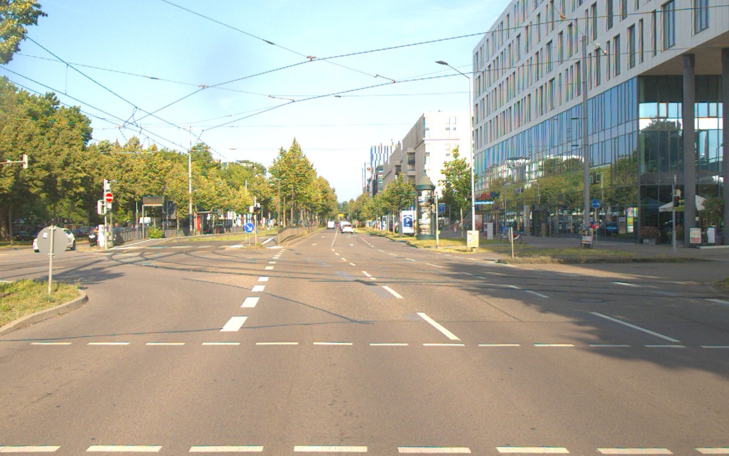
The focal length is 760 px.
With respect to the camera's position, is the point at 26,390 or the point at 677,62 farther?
the point at 677,62

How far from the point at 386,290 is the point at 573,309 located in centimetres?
461

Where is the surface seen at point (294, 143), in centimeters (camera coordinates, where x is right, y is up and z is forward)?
(-709, 821, 7664)

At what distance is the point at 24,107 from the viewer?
259ft

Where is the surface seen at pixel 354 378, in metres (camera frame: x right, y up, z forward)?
(-0.10, -1.41, 7.42)

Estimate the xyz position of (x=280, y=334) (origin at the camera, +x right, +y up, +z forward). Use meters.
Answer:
(-1.12, -1.37, 10.15)

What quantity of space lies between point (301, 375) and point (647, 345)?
465cm

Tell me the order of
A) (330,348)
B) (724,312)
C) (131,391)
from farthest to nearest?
(724,312) → (330,348) → (131,391)

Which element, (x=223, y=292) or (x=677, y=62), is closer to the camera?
(x=223, y=292)

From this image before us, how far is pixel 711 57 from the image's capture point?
45145mm

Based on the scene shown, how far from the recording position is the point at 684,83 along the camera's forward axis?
44.3 meters

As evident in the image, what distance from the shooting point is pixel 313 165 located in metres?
76.9

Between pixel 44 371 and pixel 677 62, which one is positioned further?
pixel 677 62

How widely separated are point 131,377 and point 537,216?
238ft

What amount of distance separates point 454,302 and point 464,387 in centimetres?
704

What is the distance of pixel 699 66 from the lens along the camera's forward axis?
4793 cm

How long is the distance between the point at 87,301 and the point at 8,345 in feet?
15.2

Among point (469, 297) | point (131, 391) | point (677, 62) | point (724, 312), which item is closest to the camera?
point (131, 391)

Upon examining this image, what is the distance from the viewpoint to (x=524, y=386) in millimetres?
7210

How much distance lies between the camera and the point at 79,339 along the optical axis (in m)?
9.80

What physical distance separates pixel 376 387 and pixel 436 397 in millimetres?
636

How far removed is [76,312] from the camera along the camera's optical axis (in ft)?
41.4

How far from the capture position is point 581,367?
8138 mm
